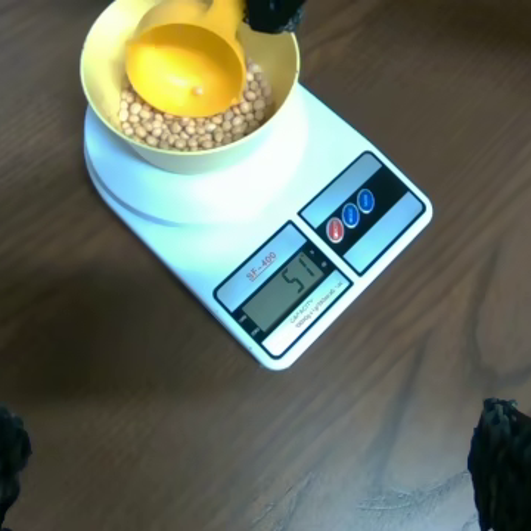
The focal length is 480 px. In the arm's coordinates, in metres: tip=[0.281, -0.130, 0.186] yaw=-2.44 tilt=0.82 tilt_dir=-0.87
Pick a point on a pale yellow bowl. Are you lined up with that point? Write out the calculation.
Pale yellow bowl: pixel (270, 49)
Going straight down, the gripper lands at: (247, 444)
Gap right in the image ≈ 0.010 m
Gap up in the image ≈ 0.219 m
Image right, in the arm's axes = (cos(yaw), sin(yaw)) = (cos(-2.44), sin(-2.44)) = (-0.764, -0.645)
Image up, in the arm's axes = (-sin(yaw), cos(yaw)) = (0.645, -0.764)
Move = gap right · image right + gap up · image up = 0.010 · (-0.764, -0.645) + 0.219 · (0.645, -0.764) = (0.134, -0.174) m
Goal = tip + move = (0.281, -0.130) + (0.134, -0.174) = (0.415, -0.304) m
Distance to move = √(0.134² + (-0.174)²) = 0.220 m
Lined up (within 0.02 m)? 0.220 ≥ 0.02, so no
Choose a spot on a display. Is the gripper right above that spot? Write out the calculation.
Display: pixel (300, 275)
Going straight down, the gripper lands at: (247, 444)
Gap right in the image ≈ 0.030 m
Gap up in the image ≈ 0.096 m
Image right, in the arm's axes = (cos(yaw), sin(yaw)) = (cos(-2.44), sin(-2.44)) = (-0.764, -0.645)
Image up, in the arm's axes = (-sin(yaw), cos(yaw)) = (0.645, -0.764)
Move = gap right · image right + gap up · image up = 0.030 · (-0.764, -0.645) + 0.096 · (0.645, -0.764) = (0.039, -0.093) m
Goal = tip + move = (0.281, -0.130) + (0.039, -0.093) = (0.320, -0.223) m
Distance to move = √(0.039² + (-0.093)²) = 0.101 m
Lined up (within 0.02 m)? 0.101 ≥ 0.02, so no
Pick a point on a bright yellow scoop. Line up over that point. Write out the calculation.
Bright yellow scoop: pixel (185, 59)
Going straight down, the gripper lands at: (247, 444)
Gap right in the image ≈ -0.036 m
Gap up in the image ≈ 0.189 m
Image right, in the arm's axes = (cos(yaw), sin(yaw)) = (cos(-2.44), sin(-2.44)) = (-0.764, -0.645)
Image up, in the arm's axes = (-sin(yaw), cos(yaw)) = (0.645, -0.764)
Move = gap right · image right + gap up · image up = -0.036 · (-0.764, -0.645) + 0.189 · (0.645, -0.764) = (0.149, -0.121) m
Goal = tip + move = (0.281, -0.130) + (0.149, -0.121) = (0.430, -0.251) m
Distance to move = √(0.149² + (-0.121)²) = 0.192 m
Lined up to begin with (within 0.02 m)? 0.192 ≥ 0.02, so no
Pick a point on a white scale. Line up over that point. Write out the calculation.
White scale: pixel (276, 233)
Going straight down, the gripper lands at: (247, 444)
Gap right in the image ≈ 0.015 m
Gap up in the image ≈ 0.121 m
Image right, in the arm's axes = (cos(yaw), sin(yaw)) = (cos(-2.44), sin(-2.44)) = (-0.764, -0.645)
Image up, in the arm's axes = (-sin(yaw), cos(yaw)) = (0.645, -0.764)
Move = gap right · image right + gap up · image up = 0.015 · (-0.764, -0.645) + 0.121 · (0.645, -0.764) = (0.067, -0.102) m
Goal = tip + move = (0.281, -0.130) + (0.067, -0.102) = (0.348, -0.232) m
Distance to move = √(0.067² + (-0.102)²) = 0.122 m
Lined up to begin with (within 0.02 m)? 0.122 ≥ 0.02, so no
